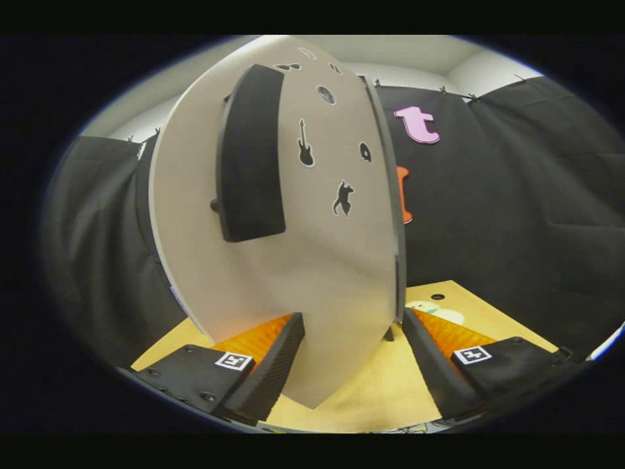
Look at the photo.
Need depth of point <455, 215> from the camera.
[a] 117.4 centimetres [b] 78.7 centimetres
[b] 78.7 centimetres
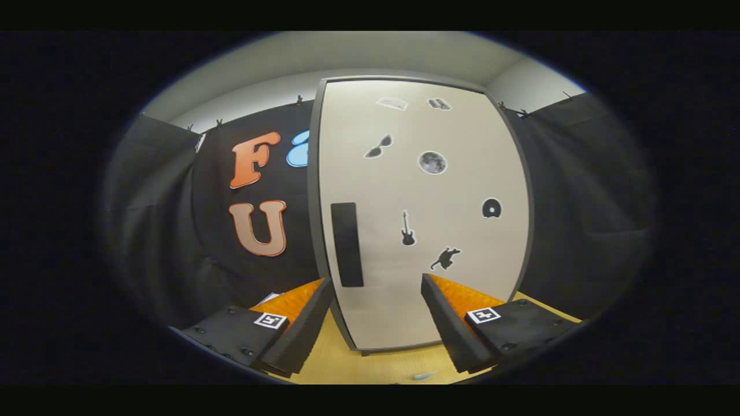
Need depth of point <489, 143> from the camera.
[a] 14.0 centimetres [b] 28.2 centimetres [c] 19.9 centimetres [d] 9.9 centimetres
[b] 28.2 centimetres
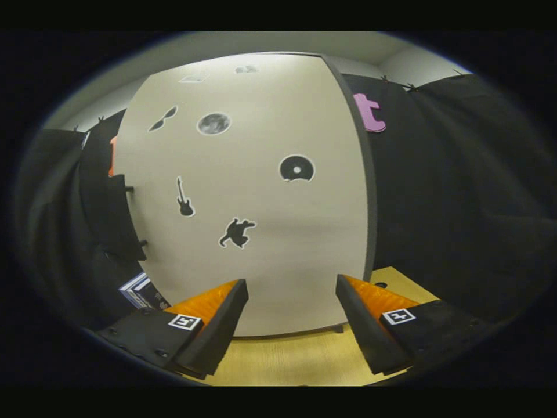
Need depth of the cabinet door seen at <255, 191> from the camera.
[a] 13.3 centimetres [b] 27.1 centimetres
[b] 27.1 centimetres
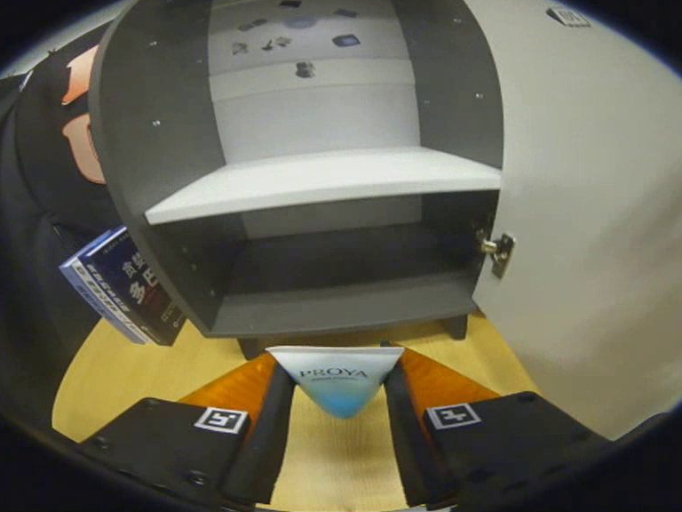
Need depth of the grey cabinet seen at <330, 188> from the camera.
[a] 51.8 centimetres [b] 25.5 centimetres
[b] 25.5 centimetres
